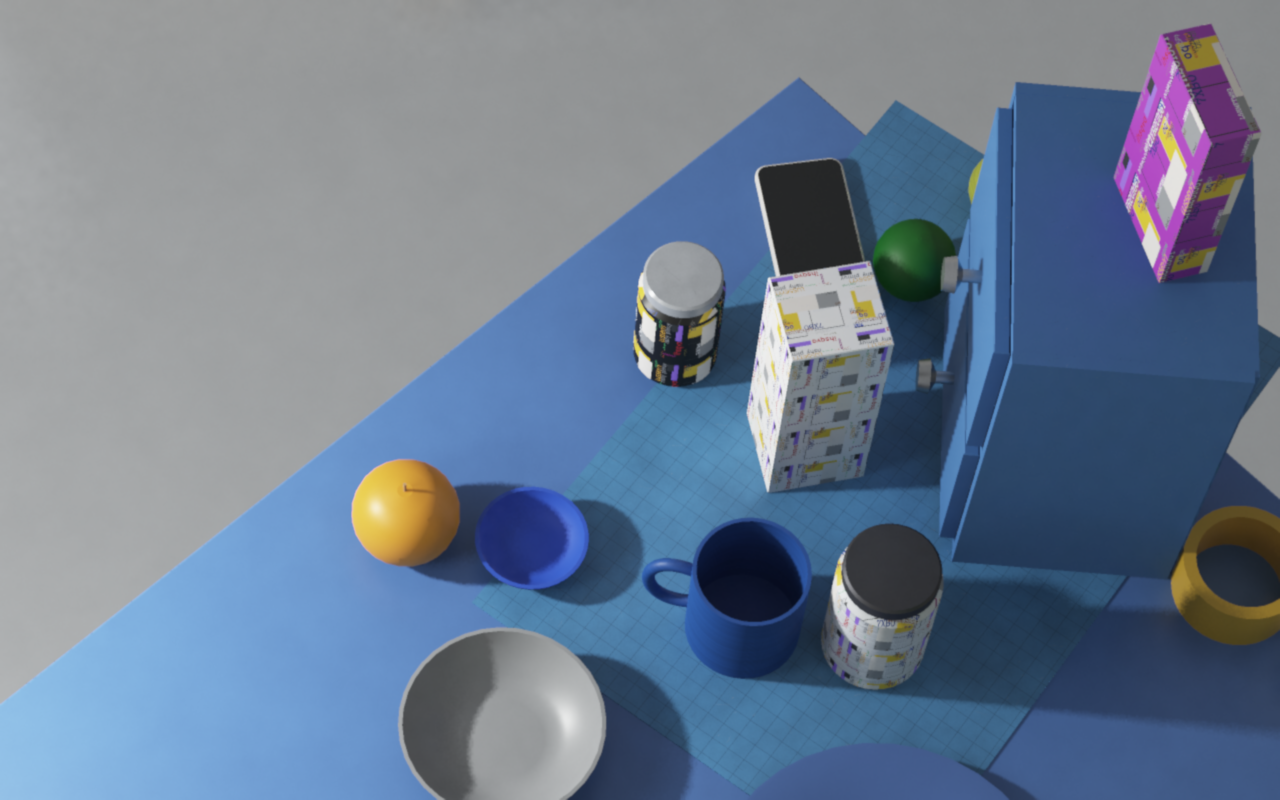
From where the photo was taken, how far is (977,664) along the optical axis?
240.3 centimetres

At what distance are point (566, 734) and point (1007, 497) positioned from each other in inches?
14.65

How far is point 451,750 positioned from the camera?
2.347 metres

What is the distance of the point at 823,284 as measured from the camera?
90.98 inches

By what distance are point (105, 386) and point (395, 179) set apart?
0.387 m

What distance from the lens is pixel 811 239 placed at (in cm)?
256.7

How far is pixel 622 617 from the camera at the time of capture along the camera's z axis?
2.408 m

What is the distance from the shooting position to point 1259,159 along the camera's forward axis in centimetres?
343.4

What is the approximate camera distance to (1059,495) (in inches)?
91.88

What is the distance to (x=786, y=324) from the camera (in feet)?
7.524

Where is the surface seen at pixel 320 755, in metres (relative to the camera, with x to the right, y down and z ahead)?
(-0.237, 0.264, 2.345)

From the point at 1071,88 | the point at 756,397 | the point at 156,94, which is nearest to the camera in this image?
the point at 1071,88

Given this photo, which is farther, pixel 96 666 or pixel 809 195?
pixel 809 195

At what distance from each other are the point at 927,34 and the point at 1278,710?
4.200 ft

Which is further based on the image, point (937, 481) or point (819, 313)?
point (937, 481)

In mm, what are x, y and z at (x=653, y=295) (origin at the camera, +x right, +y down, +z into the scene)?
(10, -79, 2403)

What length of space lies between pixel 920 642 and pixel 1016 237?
1.053 feet
